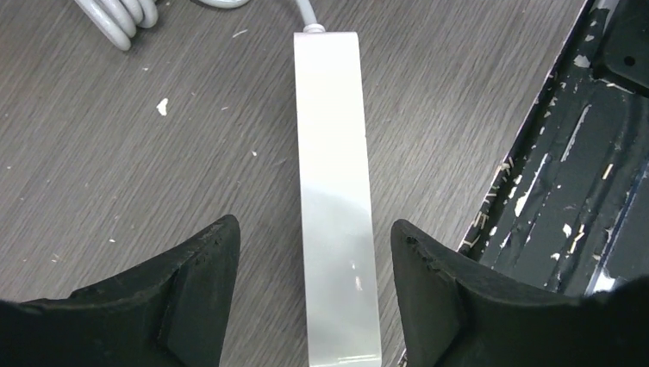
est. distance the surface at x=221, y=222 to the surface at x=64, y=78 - 17.1 centimetres
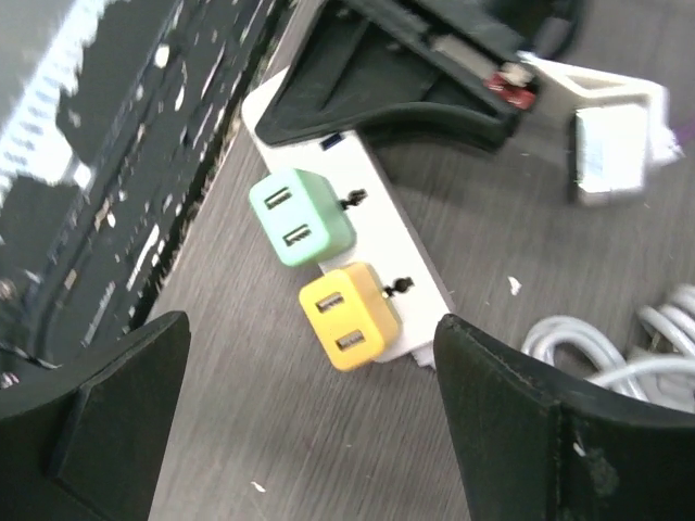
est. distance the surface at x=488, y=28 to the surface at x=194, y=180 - 18.2 centimetres
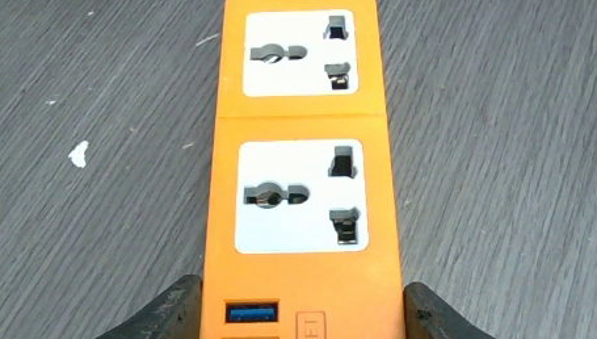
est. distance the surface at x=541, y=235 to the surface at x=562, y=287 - 1.7 centimetres
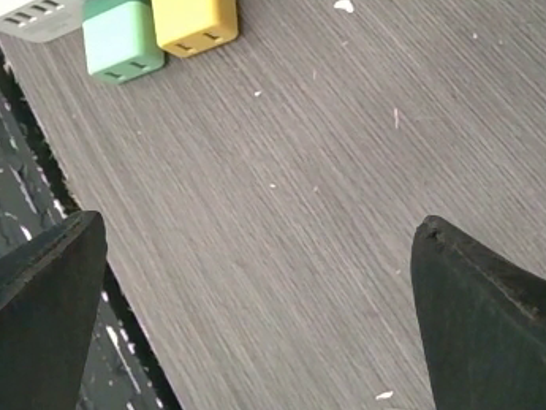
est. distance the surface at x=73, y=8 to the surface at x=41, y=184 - 10.9 centimetres
